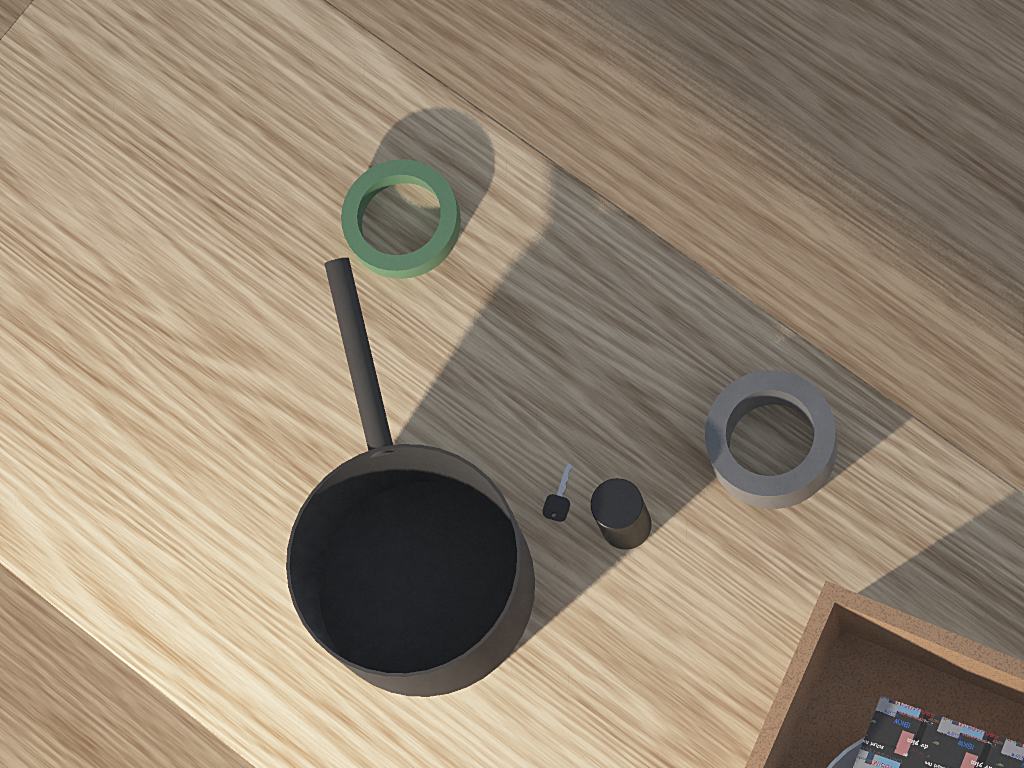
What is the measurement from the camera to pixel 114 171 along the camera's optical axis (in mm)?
2910

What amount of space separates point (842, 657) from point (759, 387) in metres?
0.241

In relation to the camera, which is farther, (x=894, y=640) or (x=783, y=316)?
(x=783, y=316)

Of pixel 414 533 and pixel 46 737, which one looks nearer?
pixel 414 533

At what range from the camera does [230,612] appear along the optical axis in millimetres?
2783

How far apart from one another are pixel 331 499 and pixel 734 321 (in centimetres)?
39.0

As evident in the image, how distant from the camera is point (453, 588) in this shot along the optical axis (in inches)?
108.55

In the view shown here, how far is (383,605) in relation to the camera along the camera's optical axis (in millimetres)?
2762

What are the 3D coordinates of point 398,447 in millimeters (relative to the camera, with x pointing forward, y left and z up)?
(2682, 96, -54)

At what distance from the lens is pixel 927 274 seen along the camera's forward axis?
3.622m

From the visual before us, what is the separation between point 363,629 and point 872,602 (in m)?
0.459

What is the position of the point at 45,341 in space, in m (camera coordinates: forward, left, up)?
(2.875, 0.424, 0.039)

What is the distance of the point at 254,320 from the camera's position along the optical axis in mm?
2853

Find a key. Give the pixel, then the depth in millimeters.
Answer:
(558,500), 2766 millimeters

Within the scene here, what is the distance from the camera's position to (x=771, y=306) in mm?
3638

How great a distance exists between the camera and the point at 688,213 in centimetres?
368.2

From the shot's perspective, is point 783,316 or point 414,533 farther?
point 783,316

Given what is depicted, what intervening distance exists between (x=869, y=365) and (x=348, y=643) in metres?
1.039
